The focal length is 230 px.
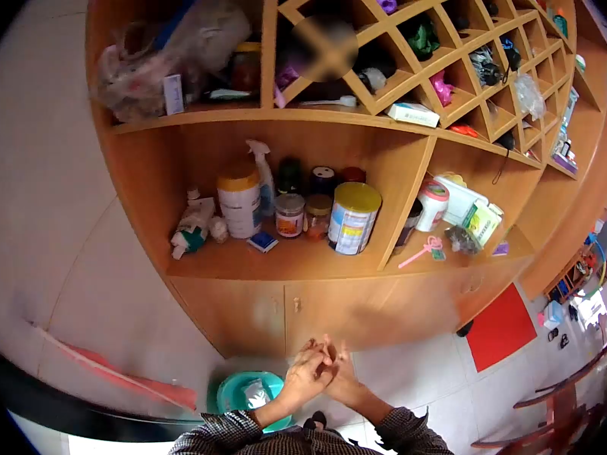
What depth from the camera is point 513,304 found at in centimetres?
185.2

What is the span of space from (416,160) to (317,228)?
0.365 metres

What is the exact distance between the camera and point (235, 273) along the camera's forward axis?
29.31 inches

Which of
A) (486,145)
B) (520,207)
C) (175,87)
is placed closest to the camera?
(175,87)

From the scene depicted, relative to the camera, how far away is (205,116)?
33.5 cm

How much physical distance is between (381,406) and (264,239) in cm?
57.5

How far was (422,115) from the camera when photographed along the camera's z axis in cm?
33.8

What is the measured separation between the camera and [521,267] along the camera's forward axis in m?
0.916

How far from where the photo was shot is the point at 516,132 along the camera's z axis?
360 mm

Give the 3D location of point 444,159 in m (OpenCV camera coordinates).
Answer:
(0.548, -0.261, 0.763)

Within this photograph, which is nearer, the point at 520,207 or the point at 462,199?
the point at 520,207

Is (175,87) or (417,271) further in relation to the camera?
(417,271)

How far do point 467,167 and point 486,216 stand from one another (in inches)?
8.24

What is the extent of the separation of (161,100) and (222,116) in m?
0.118

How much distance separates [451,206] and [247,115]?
0.827m

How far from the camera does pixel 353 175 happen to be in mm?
749

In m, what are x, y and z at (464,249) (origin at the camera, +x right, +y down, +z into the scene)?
(0.594, 0.086, 0.710)

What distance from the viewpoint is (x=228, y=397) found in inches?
34.60

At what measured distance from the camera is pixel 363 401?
339 mm

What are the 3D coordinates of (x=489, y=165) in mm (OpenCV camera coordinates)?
(690, -222, 642)

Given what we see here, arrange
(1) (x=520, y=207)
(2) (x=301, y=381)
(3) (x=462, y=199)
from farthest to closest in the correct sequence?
(3) (x=462, y=199)
(1) (x=520, y=207)
(2) (x=301, y=381)

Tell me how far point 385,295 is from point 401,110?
0.624 meters

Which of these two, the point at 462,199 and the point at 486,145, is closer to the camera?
the point at 486,145
